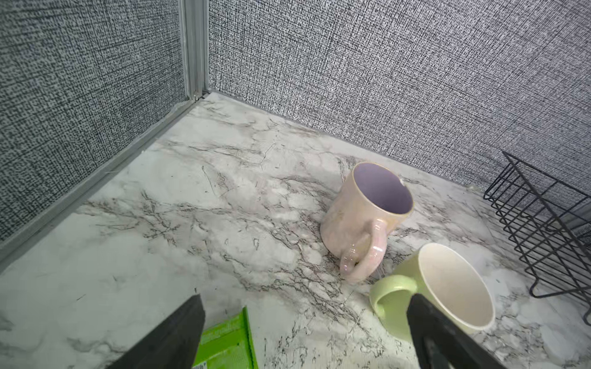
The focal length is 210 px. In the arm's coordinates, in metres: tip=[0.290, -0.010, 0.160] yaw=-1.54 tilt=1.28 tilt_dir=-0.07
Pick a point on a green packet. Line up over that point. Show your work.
Green packet: pixel (226, 347)
Going straight down, the gripper lands at: (254, 363)
Gap right in the image: about -0.028 m
Gap up in the image: about 0.010 m
Image right, in the arm's axes = (cos(yaw), sin(yaw)) = (cos(-1.54), sin(-1.54)) = (0.031, -1.000)
Image up, in the arm's axes = (-sin(yaw), cos(yaw)) = (1.000, 0.031)
Move = gap right * image right + gap up * image up = -0.028 * (0.031, -1.000) + 0.010 * (1.000, 0.031) = (0.009, 0.028) m
Target = tip + move = (0.290, -0.010) + (0.009, 0.028) = (0.299, 0.018) m
Distance to move = sqrt(0.009^2 + 0.028^2) = 0.029 m
Already lined up (within 0.02 m)? 0.029 >= 0.02, so no
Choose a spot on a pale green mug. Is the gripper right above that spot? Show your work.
Pale green mug: pixel (436, 273)
Going straight down, the gripper lands at: (254, 363)
Gap right in the image: about 0.200 m
Gap up in the image: about 0.080 m
Image right, in the arm's axes = (cos(yaw), sin(yaw)) = (cos(-1.54), sin(-1.54)) = (0.031, -1.000)
Image up, in the arm's axes = (-sin(yaw), cos(yaw)) = (1.000, 0.031)
Move = gap right * image right + gap up * image up = 0.200 * (0.031, -1.000) + 0.080 * (1.000, 0.031) = (0.086, -0.198) m
Target = tip + move = (0.290, -0.010) + (0.086, -0.198) = (0.376, -0.208) m
Distance to move = sqrt(0.086^2 + (-0.198)^2) = 0.216 m
Lined up (within 0.02 m)? 0.216 >= 0.02, so no
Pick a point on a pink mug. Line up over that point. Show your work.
Pink mug: pixel (372, 205)
Going straight down, the gripper lands at: (254, 363)
Gap right in the image: about 0.094 m
Gap up in the image: about 0.117 m
Image right, in the arm's axes = (cos(yaw), sin(yaw)) = (cos(-1.54), sin(-1.54)) = (0.031, -1.000)
Image up, in the arm's axes = (-sin(yaw), cos(yaw)) = (1.000, 0.031)
Move = gap right * image right + gap up * image up = 0.094 * (0.031, -1.000) + 0.117 * (1.000, 0.031) = (0.120, -0.090) m
Target = tip + move = (0.290, -0.010) + (0.120, -0.090) = (0.410, -0.100) m
Distance to move = sqrt(0.120^2 + (-0.090)^2) = 0.150 m
Already lined up (within 0.02 m)? 0.150 >= 0.02, so no
